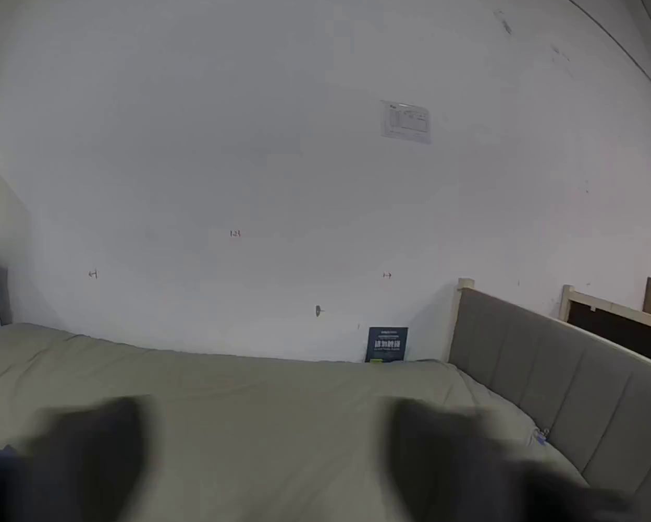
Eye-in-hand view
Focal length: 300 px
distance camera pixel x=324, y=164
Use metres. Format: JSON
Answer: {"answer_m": 1.118}
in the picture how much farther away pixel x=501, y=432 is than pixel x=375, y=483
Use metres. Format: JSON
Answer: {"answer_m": 0.128}
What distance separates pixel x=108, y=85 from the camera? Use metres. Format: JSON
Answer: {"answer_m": 0.925}
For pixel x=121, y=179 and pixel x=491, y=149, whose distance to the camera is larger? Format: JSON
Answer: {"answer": "pixel x=491, y=149"}
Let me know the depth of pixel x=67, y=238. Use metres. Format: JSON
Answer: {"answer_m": 0.964}
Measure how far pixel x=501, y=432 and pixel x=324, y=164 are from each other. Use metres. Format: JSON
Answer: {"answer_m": 1.063}
